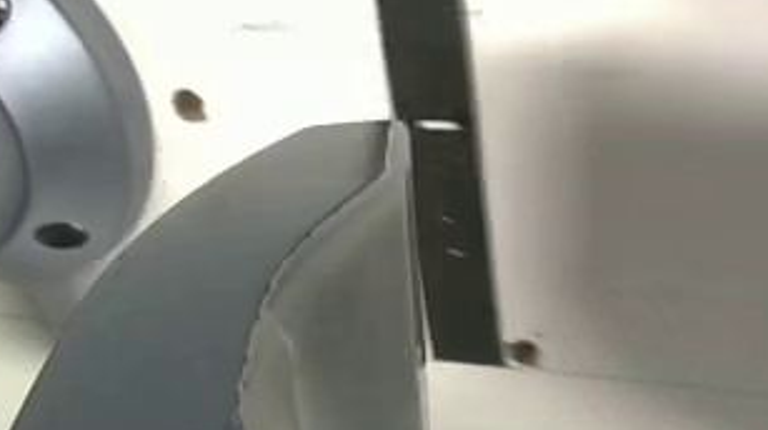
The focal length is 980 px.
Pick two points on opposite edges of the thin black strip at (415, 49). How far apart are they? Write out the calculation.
Real size ≈ 2.0 cm
Opposite edges: (383, 53), (470, 43)
Apparent size = √((470 − 383)² + (53 − 43)²) = 88 px
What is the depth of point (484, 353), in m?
0.251
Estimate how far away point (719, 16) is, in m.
0.189
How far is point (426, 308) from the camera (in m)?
0.250
